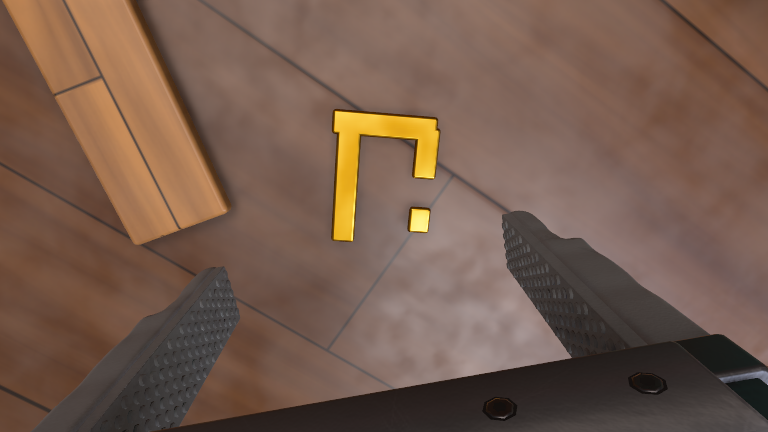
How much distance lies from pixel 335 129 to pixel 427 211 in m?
0.072

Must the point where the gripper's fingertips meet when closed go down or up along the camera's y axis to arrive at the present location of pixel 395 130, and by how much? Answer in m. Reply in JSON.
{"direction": "up", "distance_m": 0.069}

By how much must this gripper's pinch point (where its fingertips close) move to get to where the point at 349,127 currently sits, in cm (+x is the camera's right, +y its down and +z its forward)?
(-1.3, -7.1, 7.4)

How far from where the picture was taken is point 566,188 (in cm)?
27.5

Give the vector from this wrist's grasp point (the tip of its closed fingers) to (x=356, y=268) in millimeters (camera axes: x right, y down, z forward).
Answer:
(-11, 12, 100)

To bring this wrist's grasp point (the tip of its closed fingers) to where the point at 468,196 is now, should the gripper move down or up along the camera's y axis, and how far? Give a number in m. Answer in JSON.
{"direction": "up", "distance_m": 0.032}

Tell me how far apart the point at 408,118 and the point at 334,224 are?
0.075m

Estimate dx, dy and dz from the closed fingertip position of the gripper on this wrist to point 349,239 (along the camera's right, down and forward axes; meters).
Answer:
(-0.014, -0.007, 0.091)

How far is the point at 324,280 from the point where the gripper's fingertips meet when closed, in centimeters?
10.8

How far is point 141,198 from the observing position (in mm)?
257

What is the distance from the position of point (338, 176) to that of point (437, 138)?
0.200 feet

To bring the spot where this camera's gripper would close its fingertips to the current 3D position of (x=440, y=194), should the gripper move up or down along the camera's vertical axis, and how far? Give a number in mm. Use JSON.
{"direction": "up", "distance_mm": 34}

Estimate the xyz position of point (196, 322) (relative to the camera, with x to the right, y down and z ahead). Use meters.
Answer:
(-0.062, 0.035, 0.150)

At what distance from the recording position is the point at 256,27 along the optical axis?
0.809ft

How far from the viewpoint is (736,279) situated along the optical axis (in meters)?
0.294

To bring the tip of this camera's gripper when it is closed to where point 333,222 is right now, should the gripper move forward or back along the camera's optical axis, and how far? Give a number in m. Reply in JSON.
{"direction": "forward", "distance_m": 0.088}

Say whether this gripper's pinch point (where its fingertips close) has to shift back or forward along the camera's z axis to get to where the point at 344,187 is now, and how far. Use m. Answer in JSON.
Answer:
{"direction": "forward", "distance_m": 0.083}

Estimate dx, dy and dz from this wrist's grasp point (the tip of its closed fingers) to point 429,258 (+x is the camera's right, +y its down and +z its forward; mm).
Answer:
(35, 6, 100)

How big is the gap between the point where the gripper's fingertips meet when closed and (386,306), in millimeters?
114

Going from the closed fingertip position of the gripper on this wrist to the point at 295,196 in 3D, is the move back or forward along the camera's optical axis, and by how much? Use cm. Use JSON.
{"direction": "forward", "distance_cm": 8.7}
